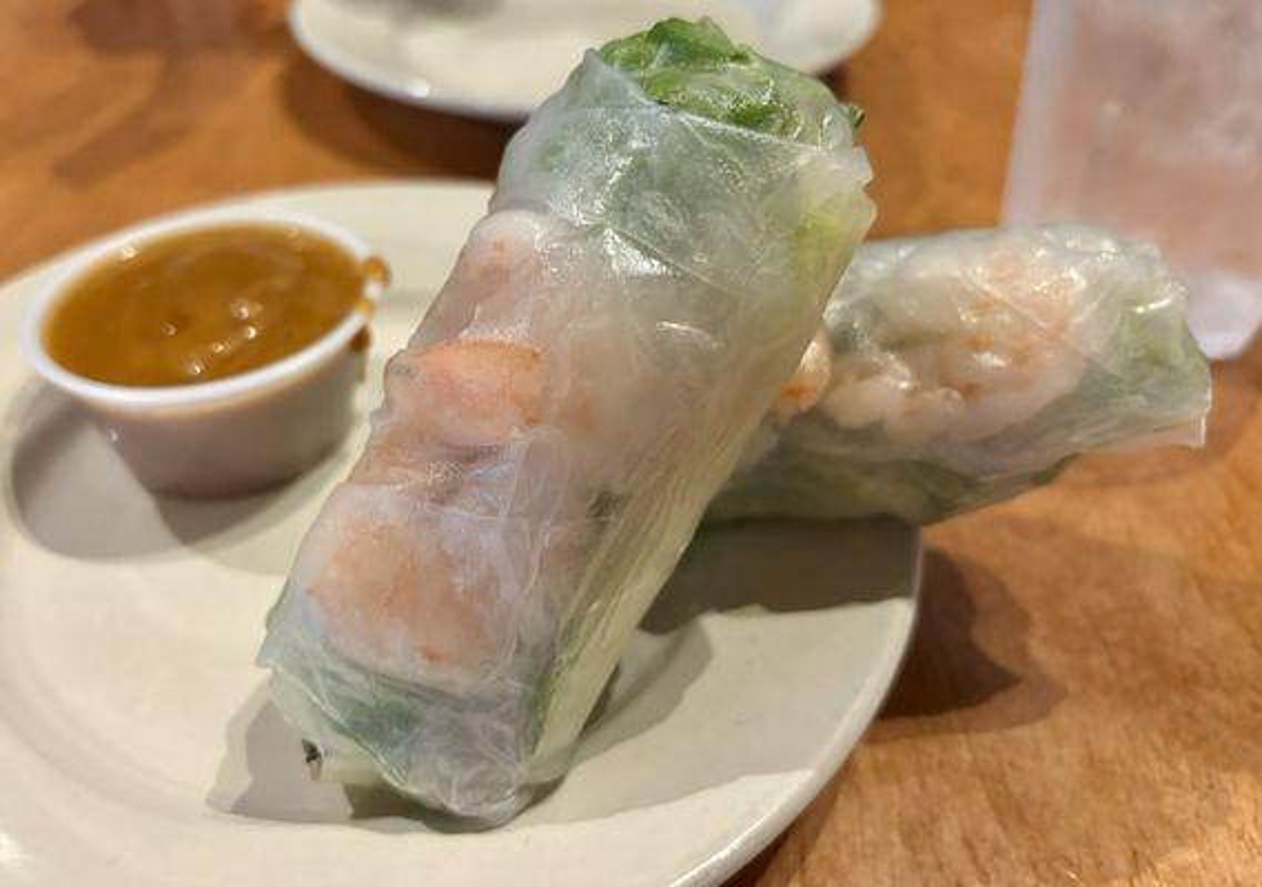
closer to viewer the shrimp spring roll seen at column 566, row 413 vs the white dipping sauce cup	The shrimp spring roll
depth at pixel column 1169, row 633	33cm
the brown dipping sauce distance to camera	36cm
range to the sauce cup rim seen at column 191, row 389	34cm
pixel column 810, row 524 depth	33cm
pixel column 471, row 515 depth estimate	28cm
